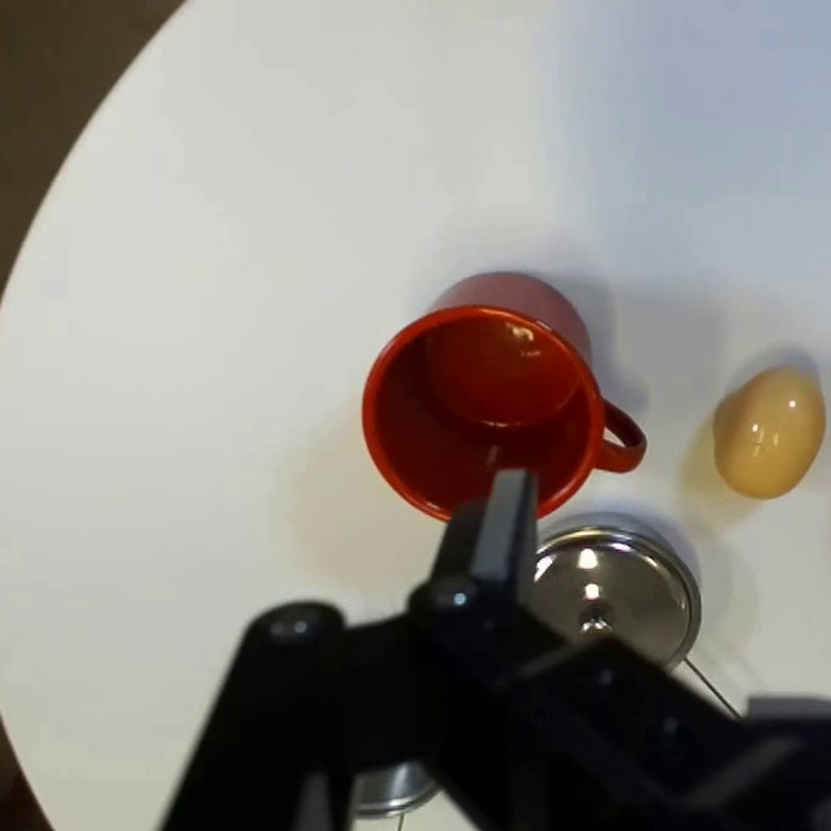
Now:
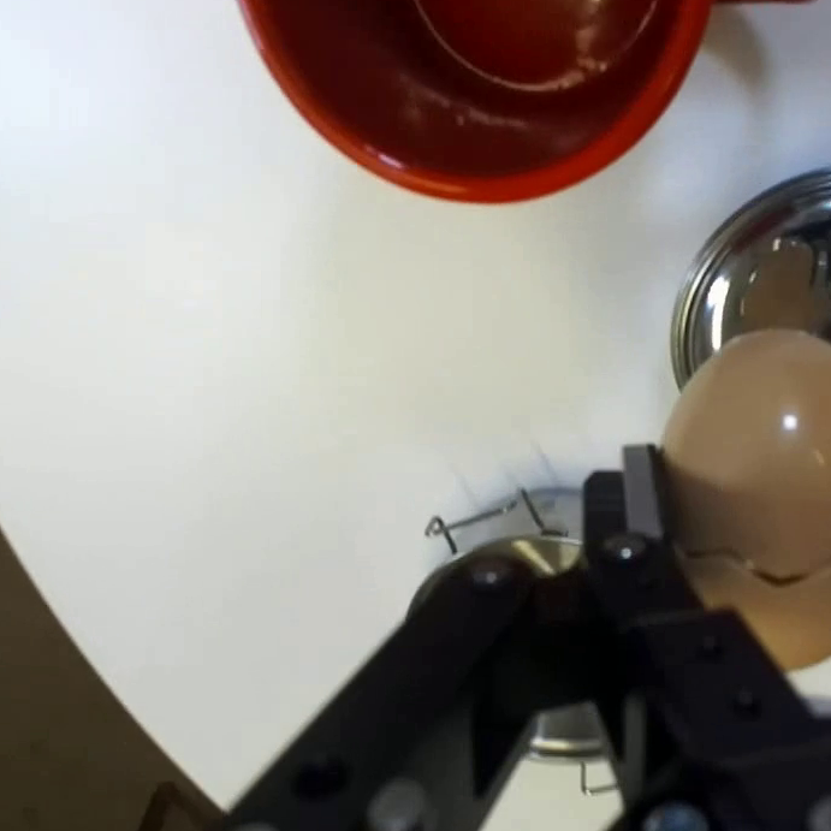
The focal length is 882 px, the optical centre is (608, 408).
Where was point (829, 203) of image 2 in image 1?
[612, 540]
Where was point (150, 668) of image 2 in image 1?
[20, 669]
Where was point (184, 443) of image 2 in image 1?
[141, 527]
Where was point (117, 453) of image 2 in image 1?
[85, 518]
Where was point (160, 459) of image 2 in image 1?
[116, 531]
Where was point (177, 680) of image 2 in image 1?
[38, 683]
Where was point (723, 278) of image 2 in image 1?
[542, 557]
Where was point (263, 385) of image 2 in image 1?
[221, 511]
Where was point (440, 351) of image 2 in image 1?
[352, 530]
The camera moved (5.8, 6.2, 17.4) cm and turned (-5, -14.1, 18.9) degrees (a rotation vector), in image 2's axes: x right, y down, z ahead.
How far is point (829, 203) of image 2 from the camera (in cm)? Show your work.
Match in image 1: (612, 540)
Lens distortion: small
Without the rotation = (612, 540) rotated by (5, 14.1, -18.9) degrees = (861, 422)
Parallax in y = 422 - 203 = 219 px
Pixels from centre = 422 - 408 = 14 px
Depth = (focal length × move down - pixels from centre × move ahead) / parallax = (882 × 6.2 - 14 × 17.4) / 219 = (5468.4 - 243.6) / 219 = 5224.8 / 219 = 23.9 cm
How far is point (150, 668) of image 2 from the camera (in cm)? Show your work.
Match in image 1: (20, 669)
Lens distortion: small
Without the rotation = (20, 669) rotated by (5, 14.1, -18.9) degrees = (386, 685)
Parallax in x = 386 - 150 = 236 px
Pixels from centre = 386 - 608 = -222 px
Depth = (focal length × move right - pixels from centre × move ahead) / parallax = (882 × 5.8 - (-222) × 17.4) / 236 = (5115.6 - (-3862.8)) / 236 = 8978.4 / 236 = 38.0 cm
